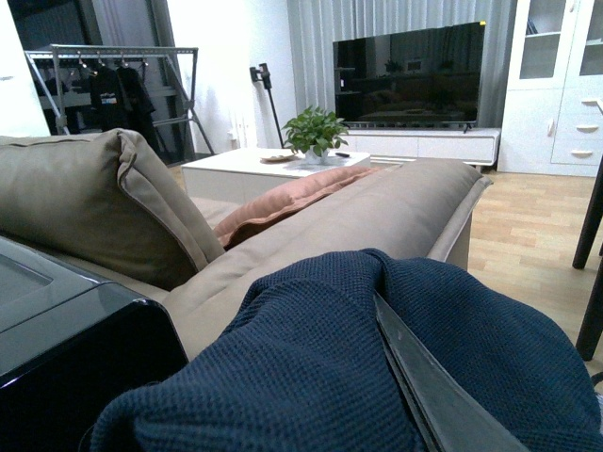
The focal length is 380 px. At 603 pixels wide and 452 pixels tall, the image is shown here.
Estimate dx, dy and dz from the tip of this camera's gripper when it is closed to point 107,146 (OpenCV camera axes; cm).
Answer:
(-26.1, -12.9, 38.2)

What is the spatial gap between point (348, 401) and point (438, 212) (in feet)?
2.353

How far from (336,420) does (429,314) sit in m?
0.051

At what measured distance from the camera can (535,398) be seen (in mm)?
91

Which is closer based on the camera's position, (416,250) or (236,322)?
(236,322)

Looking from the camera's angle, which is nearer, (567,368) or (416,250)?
(567,368)

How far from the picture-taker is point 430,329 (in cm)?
9.9

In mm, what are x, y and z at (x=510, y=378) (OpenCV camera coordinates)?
(53, 37, 95)

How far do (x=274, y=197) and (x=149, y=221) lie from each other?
1.495ft

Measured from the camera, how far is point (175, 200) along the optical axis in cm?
57.8

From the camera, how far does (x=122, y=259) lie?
56.9 centimetres

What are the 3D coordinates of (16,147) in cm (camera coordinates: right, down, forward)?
(-48.3, -14.3, 63.2)

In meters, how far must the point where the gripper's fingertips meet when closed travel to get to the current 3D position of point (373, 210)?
0.546

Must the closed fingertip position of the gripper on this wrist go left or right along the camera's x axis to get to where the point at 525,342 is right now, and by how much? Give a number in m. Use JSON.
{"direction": "right", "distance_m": 0.052}

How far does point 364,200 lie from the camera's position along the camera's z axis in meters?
0.679

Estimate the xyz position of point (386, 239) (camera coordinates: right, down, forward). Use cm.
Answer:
(12.8, 1.2, 56.4)

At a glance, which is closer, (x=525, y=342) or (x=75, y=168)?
(x=525, y=342)

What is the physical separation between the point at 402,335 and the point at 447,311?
0.111ft

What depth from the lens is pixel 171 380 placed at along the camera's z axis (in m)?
0.063

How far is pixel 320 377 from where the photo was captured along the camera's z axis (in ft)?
0.209

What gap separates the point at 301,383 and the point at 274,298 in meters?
0.024

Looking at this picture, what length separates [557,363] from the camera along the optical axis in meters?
0.100

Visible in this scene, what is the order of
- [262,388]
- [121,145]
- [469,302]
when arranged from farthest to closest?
[121,145] → [469,302] → [262,388]

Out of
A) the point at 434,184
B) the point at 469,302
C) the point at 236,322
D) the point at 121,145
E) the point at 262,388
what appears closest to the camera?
the point at 262,388

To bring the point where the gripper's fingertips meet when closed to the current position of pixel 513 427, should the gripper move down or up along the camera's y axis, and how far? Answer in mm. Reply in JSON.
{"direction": "down", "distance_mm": 27}

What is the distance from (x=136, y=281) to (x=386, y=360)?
0.571 m

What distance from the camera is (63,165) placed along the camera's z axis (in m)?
0.529
